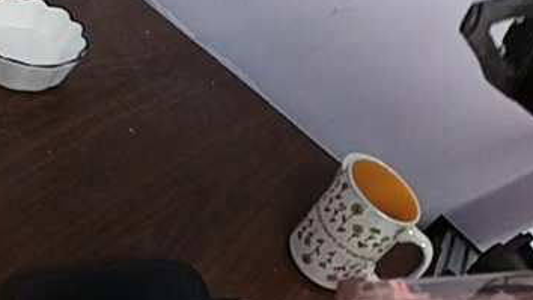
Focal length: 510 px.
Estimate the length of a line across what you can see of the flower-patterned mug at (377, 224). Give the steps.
True size: about 13.3 cm
Edges: (332, 289), (406, 185)
Size in the image = sqrt((406 - 332)^2 + (289 - 185)^2) = 128 px
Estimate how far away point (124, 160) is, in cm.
48.0
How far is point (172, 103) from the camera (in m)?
0.589
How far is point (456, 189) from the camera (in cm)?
76.4
